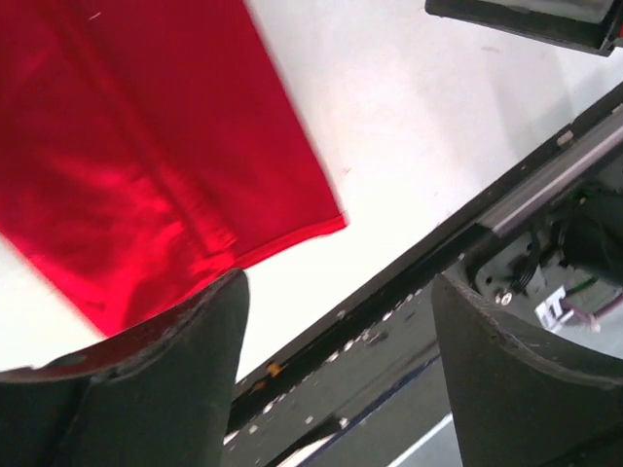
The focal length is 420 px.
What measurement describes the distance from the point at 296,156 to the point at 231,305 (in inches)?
4.83

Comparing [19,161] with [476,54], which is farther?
[476,54]

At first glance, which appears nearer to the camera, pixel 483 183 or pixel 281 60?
pixel 281 60

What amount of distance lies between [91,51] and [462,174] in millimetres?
219

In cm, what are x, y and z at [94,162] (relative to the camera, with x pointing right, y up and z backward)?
(-10.1, 3.3, -20.4)

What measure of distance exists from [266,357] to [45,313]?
0.12 m

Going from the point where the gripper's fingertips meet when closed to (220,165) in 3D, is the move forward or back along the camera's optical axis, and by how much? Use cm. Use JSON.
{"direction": "forward", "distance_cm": 7.3}

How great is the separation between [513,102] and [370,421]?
0.25 m

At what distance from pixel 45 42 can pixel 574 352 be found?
0.729 feet

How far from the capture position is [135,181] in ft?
0.69

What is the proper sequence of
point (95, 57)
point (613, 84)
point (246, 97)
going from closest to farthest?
point (95, 57)
point (246, 97)
point (613, 84)

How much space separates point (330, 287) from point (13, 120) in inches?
7.17

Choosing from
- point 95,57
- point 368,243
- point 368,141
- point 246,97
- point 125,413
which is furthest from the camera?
point 368,243

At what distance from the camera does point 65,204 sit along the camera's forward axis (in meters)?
0.20

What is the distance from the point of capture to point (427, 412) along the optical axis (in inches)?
12.71

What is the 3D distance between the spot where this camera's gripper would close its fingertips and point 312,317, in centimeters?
12.8

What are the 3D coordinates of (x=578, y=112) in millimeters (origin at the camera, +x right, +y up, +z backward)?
(194, 88, -288)

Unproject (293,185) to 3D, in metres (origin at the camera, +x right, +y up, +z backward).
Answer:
(-0.010, 0.027, -0.238)

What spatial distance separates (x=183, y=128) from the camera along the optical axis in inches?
8.32

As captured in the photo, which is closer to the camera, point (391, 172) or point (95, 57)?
point (95, 57)

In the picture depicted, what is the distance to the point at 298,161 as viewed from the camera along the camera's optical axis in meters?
0.23

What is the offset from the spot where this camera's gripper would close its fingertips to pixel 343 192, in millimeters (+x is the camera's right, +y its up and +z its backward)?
(10, 43, -102)

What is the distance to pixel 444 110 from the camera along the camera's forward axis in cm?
25.5

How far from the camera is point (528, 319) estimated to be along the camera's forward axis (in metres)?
0.32

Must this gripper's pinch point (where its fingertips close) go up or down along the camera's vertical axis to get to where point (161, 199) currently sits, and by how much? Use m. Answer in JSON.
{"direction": "up", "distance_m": 0.035}

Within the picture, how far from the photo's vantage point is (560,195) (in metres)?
0.30

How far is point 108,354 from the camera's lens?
8.1 cm
